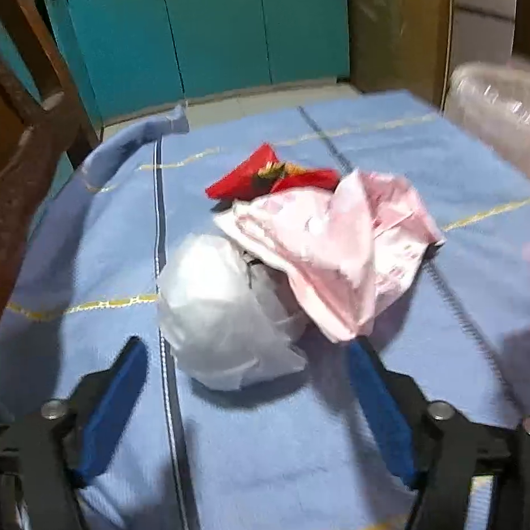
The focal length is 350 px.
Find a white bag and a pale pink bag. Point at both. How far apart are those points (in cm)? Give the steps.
White bag: pixel (222, 313), depth ≈ 13.3 cm
Pale pink bag: pixel (345, 244), depth ≈ 12.9 cm
Gap across the image ≈ 5.4 cm
Depth gap = 13.3 - 12.9 = 0.4 cm
Distance = √(gap across the image² + depth gap²) = √(5.4² + 0.4²) = 5.4 cm
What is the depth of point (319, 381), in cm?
16.1
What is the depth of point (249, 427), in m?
0.150
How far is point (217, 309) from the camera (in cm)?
13.3
